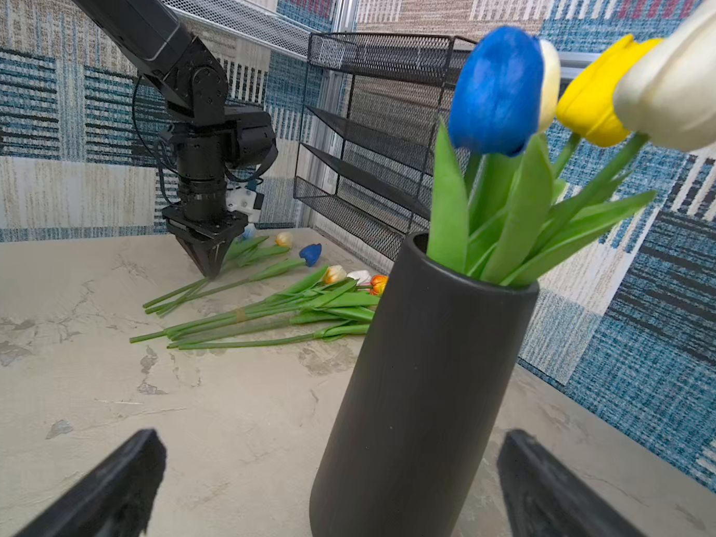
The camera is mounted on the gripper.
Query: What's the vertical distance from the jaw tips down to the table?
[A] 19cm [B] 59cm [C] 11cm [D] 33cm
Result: A
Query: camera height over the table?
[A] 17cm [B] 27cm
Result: B
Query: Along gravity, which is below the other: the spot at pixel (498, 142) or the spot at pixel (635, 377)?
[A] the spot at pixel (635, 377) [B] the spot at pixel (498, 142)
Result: A
